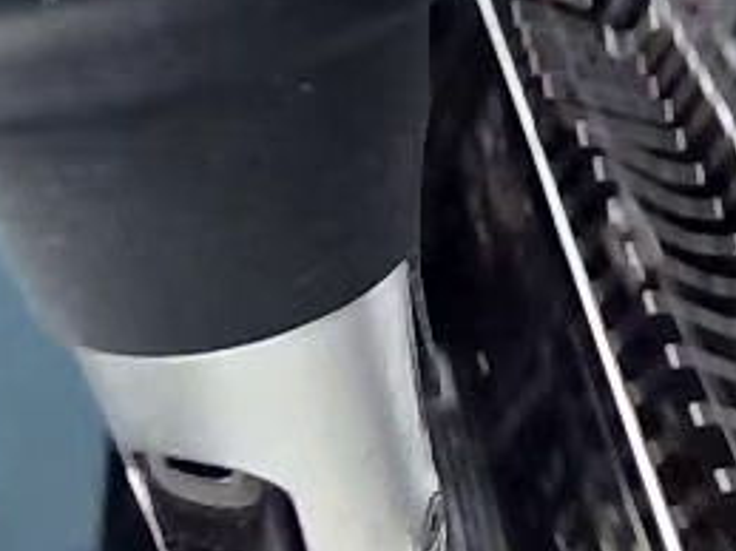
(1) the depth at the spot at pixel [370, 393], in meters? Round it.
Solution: approximately 0.08 meters
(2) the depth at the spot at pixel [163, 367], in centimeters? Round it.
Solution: approximately 7 centimeters
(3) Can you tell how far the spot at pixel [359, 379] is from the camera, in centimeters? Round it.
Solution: approximately 7 centimeters
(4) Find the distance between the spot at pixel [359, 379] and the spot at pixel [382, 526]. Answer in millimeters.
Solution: approximately 19 millimeters
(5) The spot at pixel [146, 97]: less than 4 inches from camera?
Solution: yes
